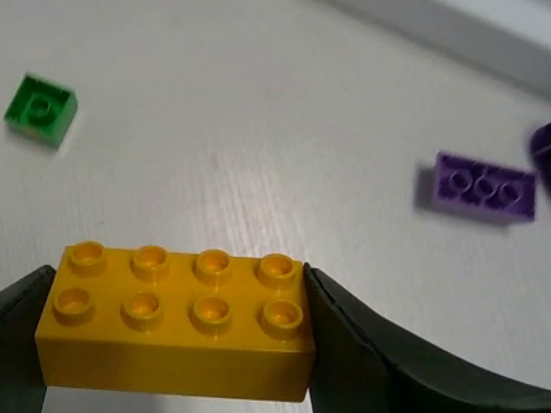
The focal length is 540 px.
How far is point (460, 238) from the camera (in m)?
0.341
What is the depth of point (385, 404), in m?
0.080
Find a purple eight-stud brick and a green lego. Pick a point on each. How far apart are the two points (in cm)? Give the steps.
Purple eight-stud brick: pixel (471, 188), depth: about 32.9 cm
Green lego: pixel (42, 109), depth: about 33.0 cm
Difference across the image: about 26.7 cm
Depth difference = 33.0 - 32.9 = 0.1 cm
Straight-line distance = sqrt(difference across the image^2 + depth difference^2) = sqrt(26.7^2 + 0.1^2) = 26.7 cm
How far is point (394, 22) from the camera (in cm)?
36.3
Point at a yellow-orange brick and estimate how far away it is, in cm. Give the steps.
Pixel: (149, 319)
Edge pixels: (43, 312), (309, 329)
Apparent size = sqrt((309 - 43)^2 + (329 - 312)^2) = 267 px
True size: about 6.3 cm
Distance = focal length * true size / apparent size = 540 * 6.3 / 267 = 12.7 cm
